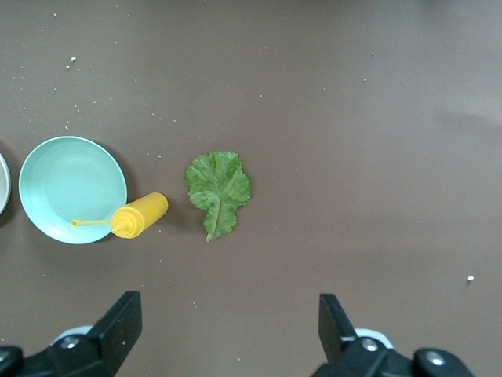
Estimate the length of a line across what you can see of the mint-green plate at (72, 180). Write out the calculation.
True size: about 19.4 cm
Edges: (47, 234), (95, 144)
Size in the image = sqrt((95 - 47)^2 + (234 - 144)^2) = 102 px
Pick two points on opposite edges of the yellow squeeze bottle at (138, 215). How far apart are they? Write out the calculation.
True size: about 4.5 cm
Edges: (132, 202), (145, 228)
Size in the image = sqrt((145 - 132)^2 + (228 - 202)^2) = 29 px
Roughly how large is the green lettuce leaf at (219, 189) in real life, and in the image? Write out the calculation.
True size: about 14.1 cm
Edges: (205, 155), (234, 226)
Size in the image = sqrt((234 - 205)^2 + (226 - 155)^2) = 77 px
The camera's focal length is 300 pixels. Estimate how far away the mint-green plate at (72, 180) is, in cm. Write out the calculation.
Distance = focal length * true size / size in the image = 300 * 19.4 / 102 = 57.1 cm
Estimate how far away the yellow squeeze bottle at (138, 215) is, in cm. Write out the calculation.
Distance = focal length * true size / size in the image = 300 * 4.5 / 29 = 46.6 cm
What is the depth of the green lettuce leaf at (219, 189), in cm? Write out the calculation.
Distance = focal length * true size / size in the image = 300 * 14.1 / 77 = 54.9 cm
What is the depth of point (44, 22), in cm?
53.1
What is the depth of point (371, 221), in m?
0.575
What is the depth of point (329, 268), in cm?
58.9
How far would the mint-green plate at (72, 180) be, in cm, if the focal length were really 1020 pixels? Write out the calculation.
Distance = focal length * true size / size in the image = 1020 * 19.4 / 102 = 194.0 cm
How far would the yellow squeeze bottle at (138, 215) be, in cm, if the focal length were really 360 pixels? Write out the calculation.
Distance = focal length * true size / size in the image = 360 * 4.5 / 29 = 55.9 cm
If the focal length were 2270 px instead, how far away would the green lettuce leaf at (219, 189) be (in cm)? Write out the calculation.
Distance = focal length * true size / size in the image = 2270 * 14.1 / 77 = 415.7 cm
